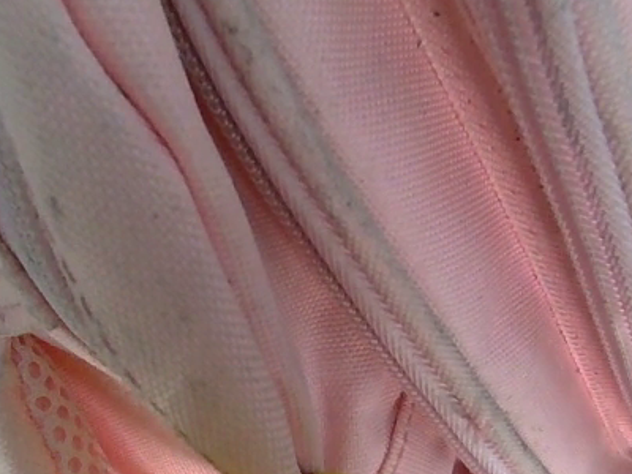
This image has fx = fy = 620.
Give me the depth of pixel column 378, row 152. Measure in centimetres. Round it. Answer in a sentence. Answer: I'd say 9 cm.
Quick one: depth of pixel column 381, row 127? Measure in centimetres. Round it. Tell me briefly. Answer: Close to 9 cm.
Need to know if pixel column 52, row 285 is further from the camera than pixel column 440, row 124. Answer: No.
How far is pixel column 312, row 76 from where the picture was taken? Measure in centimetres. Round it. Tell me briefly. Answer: 8 cm from the camera.
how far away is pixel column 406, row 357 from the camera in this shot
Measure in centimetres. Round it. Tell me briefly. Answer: Somewhere near 10 cm.
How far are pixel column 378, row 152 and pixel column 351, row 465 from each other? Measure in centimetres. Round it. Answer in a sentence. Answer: It comes to 5 cm.
